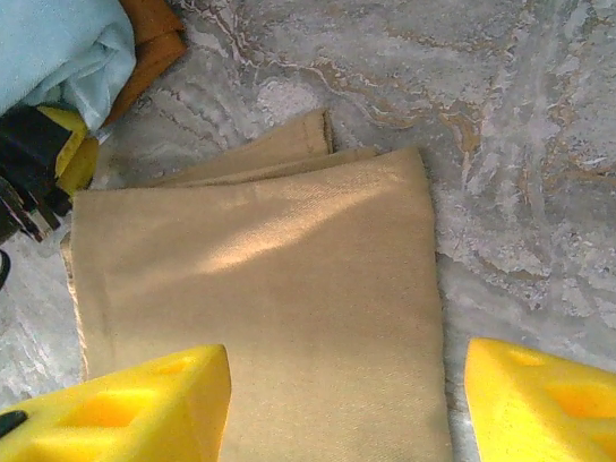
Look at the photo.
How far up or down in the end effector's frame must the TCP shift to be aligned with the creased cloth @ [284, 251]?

8.5 cm down

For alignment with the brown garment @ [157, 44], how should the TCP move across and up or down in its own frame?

14.4 cm to the left / 3.2 cm up

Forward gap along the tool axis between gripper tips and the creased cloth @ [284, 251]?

17.6 cm

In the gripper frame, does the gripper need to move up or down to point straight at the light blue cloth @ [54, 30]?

Up

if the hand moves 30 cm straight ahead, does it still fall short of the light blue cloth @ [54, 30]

No

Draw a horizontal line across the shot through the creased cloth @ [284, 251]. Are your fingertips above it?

No

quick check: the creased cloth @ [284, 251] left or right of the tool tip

Left

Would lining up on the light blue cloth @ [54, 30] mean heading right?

No

